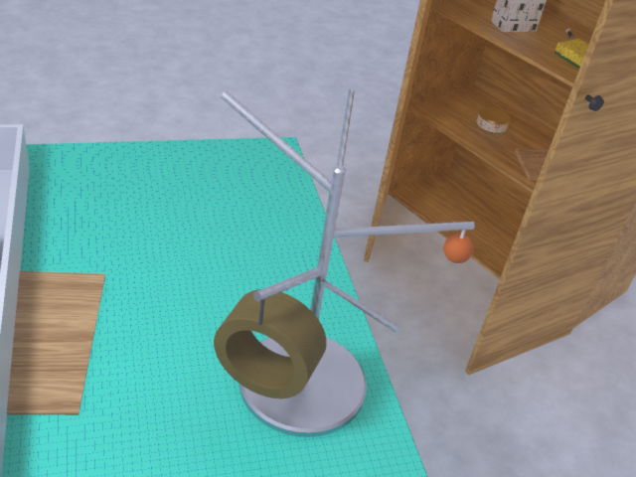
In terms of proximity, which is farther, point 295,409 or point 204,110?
point 204,110

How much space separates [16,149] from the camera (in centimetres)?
102.2

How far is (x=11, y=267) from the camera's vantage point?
883 mm

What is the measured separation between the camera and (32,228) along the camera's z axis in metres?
1.019

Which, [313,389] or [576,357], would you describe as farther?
[576,357]

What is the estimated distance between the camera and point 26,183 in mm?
1068

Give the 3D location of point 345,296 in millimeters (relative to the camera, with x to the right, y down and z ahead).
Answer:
(26, 55, 723)

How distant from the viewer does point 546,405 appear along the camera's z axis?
1.739m

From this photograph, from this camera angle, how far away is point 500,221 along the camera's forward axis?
2244 mm

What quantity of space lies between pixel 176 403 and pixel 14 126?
48.9 cm

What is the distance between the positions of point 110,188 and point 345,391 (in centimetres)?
48.1

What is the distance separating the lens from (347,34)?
10.189ft

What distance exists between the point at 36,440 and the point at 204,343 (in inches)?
8.43

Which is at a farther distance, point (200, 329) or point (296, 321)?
point (200, 329)

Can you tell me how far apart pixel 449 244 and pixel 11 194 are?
0.550 meters

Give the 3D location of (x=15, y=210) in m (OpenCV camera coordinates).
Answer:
(-0.375, -0.035, 0.942)

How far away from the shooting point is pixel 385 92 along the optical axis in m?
2.769

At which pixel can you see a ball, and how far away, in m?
(458,248), 0.763 m
